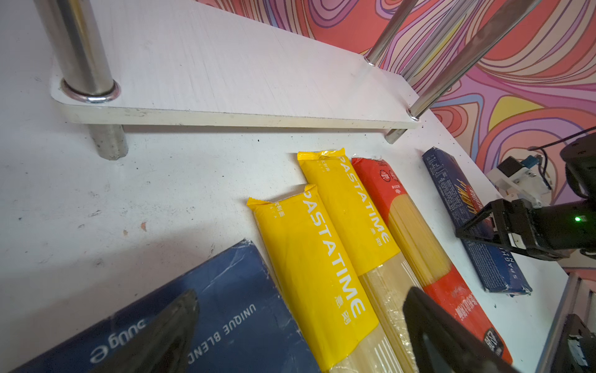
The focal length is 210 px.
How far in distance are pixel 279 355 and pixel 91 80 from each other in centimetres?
20.0

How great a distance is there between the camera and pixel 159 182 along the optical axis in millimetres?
202

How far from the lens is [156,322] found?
73mm

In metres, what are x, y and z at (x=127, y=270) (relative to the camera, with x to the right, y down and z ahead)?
(-0.131, 0.063, 0.158)

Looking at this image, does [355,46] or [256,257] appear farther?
[355,46]

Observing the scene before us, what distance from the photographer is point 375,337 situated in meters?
0.188

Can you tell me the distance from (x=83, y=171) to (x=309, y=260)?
210 millimetres

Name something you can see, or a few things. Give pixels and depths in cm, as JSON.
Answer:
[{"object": "rigatoni box", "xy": [226, 307], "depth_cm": 11.0}]

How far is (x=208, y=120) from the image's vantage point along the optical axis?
0.635 feet

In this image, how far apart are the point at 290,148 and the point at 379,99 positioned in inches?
7.85

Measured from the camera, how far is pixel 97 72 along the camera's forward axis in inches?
5.50

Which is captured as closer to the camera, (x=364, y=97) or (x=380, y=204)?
(x=380, y=204)

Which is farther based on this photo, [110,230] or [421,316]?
[110,230]

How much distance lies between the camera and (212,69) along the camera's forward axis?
22.1 centimetres

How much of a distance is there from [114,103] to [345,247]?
0.240 m

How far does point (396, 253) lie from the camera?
256 millimetres

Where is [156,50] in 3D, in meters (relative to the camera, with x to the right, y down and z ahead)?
(-0.138, -0.119, 0.200)

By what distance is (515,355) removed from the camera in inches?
11.30
